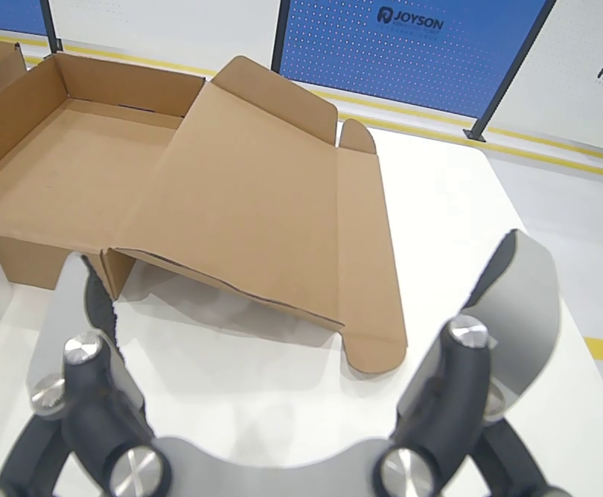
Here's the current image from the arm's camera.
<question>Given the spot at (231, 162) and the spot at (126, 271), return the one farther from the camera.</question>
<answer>the spot at (231, 162)</answer>
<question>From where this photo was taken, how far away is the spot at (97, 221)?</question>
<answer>35.4 cm</answer>
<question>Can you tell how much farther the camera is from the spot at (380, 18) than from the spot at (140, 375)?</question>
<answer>182.5 cm</answer>
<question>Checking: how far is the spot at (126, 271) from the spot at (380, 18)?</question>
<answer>235.6 cm</answer>
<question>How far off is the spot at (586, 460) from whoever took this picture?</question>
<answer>29.5 cm</answer>
